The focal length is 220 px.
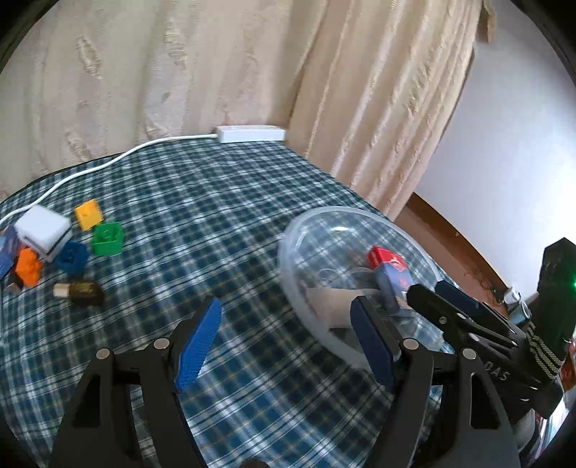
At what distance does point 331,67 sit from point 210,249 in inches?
17.49

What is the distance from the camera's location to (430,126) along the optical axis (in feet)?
2.997

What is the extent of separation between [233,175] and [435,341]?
38.6cm

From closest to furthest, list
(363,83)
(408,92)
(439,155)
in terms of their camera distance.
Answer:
(363,83), (408,92), (439,155)

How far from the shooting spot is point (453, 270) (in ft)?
5.598

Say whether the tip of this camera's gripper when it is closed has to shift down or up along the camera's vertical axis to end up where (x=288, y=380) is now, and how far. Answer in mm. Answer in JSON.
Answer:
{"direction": "down", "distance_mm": 81}

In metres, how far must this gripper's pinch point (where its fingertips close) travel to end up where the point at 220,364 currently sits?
0.086

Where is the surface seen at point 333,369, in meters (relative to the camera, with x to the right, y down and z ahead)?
(0.044, 0.115, 0.170)

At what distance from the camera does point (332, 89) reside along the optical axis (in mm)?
472

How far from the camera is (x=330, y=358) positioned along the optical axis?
0.177m

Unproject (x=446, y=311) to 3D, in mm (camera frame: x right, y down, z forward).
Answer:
(108, 48, 112)

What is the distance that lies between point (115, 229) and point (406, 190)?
4.940ft

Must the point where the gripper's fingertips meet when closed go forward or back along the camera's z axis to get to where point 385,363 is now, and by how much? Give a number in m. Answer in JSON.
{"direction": "back", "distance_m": 0.064}

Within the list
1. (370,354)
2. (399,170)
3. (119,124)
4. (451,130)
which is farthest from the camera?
(451,130)

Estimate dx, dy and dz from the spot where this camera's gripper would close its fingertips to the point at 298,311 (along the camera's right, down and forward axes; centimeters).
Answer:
(1.2, 2.3, 4.2)

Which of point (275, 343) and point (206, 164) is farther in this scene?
point (206, 164)

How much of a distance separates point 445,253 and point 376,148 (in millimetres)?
1841

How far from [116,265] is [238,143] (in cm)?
37.1

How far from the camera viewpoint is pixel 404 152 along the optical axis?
1031 mm

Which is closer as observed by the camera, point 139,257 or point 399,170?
point 139,257

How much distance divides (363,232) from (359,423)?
25.8 cm

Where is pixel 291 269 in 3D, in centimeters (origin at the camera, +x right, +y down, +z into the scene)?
(0.7, 2.7, 20.1)

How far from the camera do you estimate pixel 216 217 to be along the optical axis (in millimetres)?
270

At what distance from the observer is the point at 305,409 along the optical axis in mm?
139

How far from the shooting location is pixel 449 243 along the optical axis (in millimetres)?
2049

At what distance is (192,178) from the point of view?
12.57 inches

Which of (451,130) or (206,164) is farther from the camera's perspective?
(451,130)
